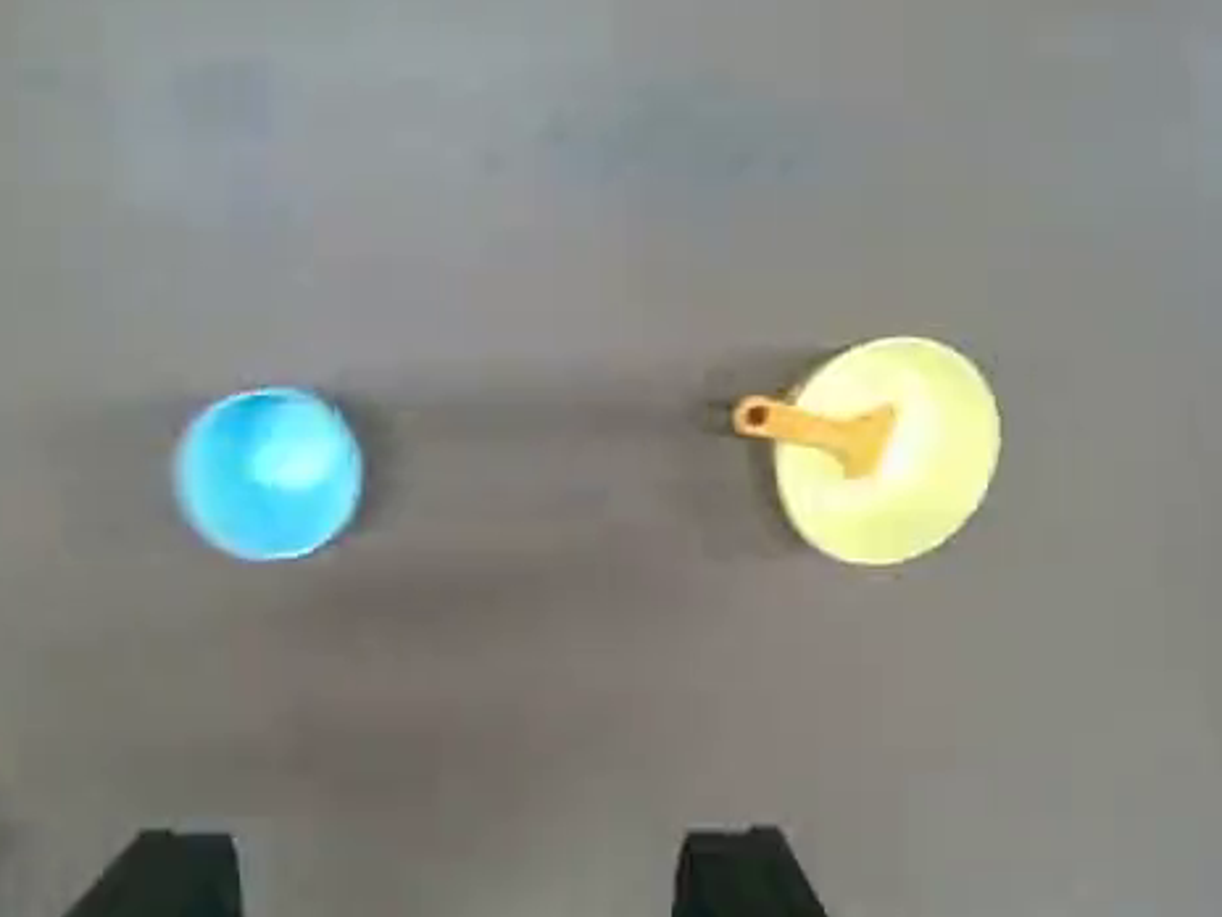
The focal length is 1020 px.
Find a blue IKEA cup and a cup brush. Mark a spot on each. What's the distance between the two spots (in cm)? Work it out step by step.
Blue IKEA cup: pixel (267, 470), depth ≈ 52.1 cm
Cup brush: pixel (807, 428), depth ≈ 50.8 cm
Difference in the image plane ≈ 27.3 cm
Depth difference = 52.1 - 50.8 = 1.3 cm
Distance = sqrt(difference in the image plane^2 + depth difference^2) = sqrt(27.3^2 + 1.3^2) = 27.3 cm
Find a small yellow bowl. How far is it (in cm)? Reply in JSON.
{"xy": [899, 459], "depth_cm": 56.5}
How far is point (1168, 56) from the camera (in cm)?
52.5
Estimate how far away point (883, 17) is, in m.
0.502
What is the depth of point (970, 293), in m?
0.548
